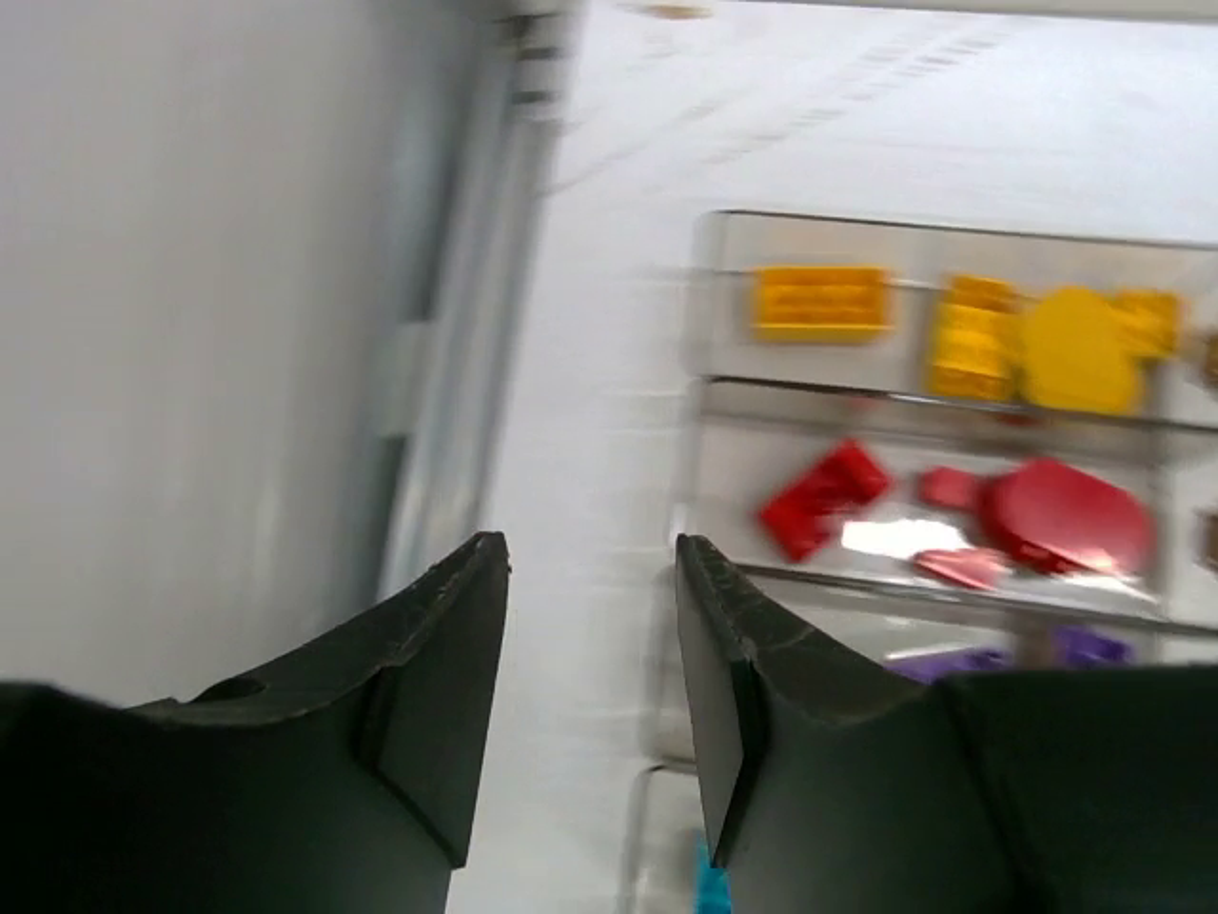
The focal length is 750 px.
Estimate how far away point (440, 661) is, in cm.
9.9
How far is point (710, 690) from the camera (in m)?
0.092
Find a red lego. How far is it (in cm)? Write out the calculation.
Pixel: (844, 480)
Opposite edges: (775, 540), (874, 460)
Span in pixels = sqrt((874 - 775)**2 + (540 - 460)**2) = 127 px
Actual span ~ 5.9 cm
Distance from the camera = focal length * actual span / span in pixels = 750 * 5.9 / 127 = 34.8 cm
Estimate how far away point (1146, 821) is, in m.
0.030
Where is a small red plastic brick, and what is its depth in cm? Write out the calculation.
Pixel: (944, 486)
Opposite edges: (919, 482), (977, 493)
Span in pixels = sqrt((977 - 919)**2 + (493 - 482)**2) = 59 px
Actual span ~ 2.6 cm
Distance from the camera = focal length * actual span / span in pixels = 750 * 2.6 / 59 = 33.1 cm
